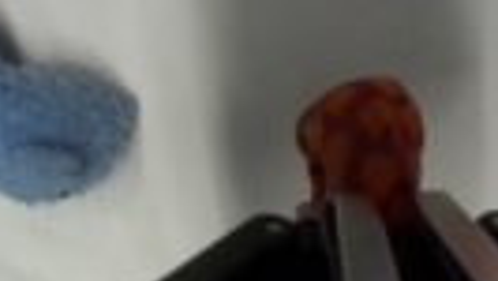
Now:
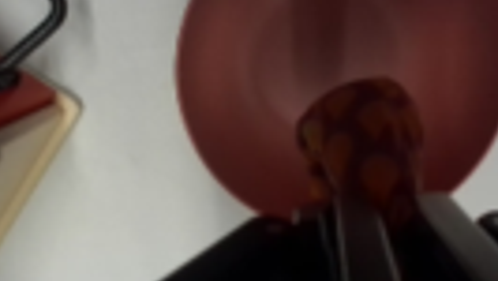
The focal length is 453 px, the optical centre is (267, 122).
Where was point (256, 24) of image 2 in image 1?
out of view
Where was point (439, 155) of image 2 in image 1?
out of view
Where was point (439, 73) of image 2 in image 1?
out of view
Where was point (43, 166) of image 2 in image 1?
out of view
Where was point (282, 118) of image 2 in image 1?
out of view
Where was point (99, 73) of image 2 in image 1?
out of view
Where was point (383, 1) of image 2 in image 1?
out of view
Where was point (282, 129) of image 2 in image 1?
out of view
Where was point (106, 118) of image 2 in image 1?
out of view
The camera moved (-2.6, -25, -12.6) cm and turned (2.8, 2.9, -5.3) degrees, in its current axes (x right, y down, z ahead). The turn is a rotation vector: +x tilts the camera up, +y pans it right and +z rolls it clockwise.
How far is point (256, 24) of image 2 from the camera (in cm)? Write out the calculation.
Match in image 1: out of view, so can't triangulate
Depth ≈ 27.8 cm
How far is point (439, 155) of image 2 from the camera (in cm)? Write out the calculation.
Match in image 1: out of view, so can't triangulate
Depth ≈ 26.3 cm
